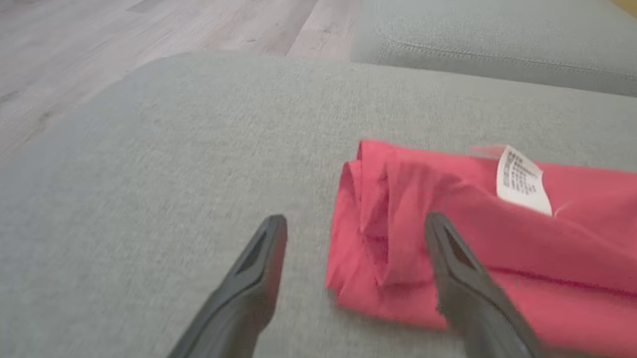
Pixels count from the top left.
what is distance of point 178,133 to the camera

0.25 m

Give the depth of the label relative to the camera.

0.16 m

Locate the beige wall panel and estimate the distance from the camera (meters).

I can't find the beige wall panel in this picture.

